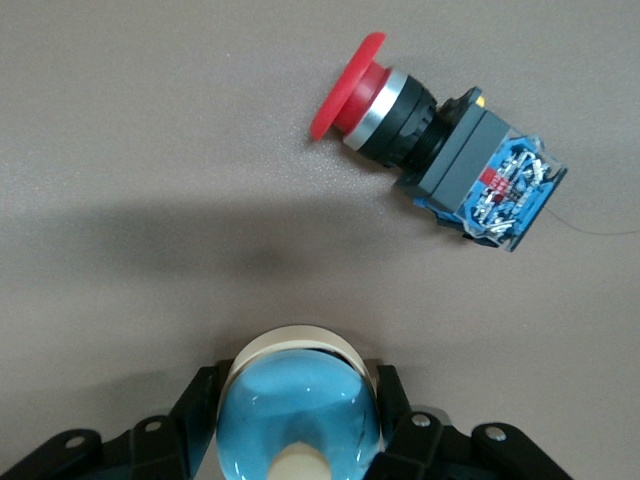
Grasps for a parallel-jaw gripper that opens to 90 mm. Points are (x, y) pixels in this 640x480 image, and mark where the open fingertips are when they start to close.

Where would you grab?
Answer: [[381, 222], [474, 75]]

